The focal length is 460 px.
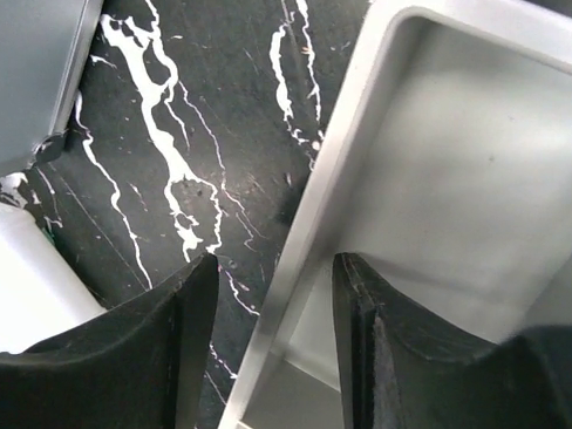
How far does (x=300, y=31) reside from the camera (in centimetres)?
13.3

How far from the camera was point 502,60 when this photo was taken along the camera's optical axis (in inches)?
4.46

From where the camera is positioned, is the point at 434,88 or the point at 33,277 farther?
the point at 33,277

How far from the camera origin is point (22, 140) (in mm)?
167

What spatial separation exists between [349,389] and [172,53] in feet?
0.38

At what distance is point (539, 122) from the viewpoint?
115mm

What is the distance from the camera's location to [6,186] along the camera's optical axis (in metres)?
0.22

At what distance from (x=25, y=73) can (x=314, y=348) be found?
5.46 inches

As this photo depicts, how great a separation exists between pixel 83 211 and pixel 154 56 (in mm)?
82

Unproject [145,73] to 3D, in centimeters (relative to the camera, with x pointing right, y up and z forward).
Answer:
(-4.8, 4.9, 16.0)

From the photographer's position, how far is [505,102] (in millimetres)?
117

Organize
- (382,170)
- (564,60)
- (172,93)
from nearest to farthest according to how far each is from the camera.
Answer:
(564,60), (382,170), (172,93)

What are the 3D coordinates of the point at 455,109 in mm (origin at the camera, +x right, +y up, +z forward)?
(46, 28, 122)

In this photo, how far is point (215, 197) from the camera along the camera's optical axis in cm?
17.0

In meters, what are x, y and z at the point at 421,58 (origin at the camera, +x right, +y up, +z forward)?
(0.036, 0.042, 0.121)

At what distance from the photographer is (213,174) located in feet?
0.54

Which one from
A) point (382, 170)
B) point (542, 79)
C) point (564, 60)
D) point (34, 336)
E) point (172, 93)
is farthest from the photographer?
point (34, 336)

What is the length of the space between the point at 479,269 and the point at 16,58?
0.15 m

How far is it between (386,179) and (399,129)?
16 mm

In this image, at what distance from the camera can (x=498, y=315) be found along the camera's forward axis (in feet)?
0.46

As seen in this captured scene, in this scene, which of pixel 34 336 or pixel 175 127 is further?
pixel 34 336

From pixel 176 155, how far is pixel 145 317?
0.295ft

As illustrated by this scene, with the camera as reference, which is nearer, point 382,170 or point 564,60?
point 564,60
